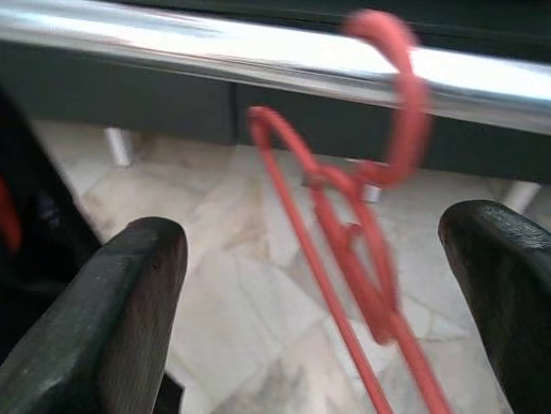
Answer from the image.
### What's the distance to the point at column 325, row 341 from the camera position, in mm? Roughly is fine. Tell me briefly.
945 millimetres from the camera.

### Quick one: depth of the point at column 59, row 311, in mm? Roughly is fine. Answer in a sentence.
It's roughly 64 millimetres from the lens.

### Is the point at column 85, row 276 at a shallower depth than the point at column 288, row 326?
Yes.

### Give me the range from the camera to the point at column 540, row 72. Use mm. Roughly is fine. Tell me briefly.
Estimated at 119 millimetres.

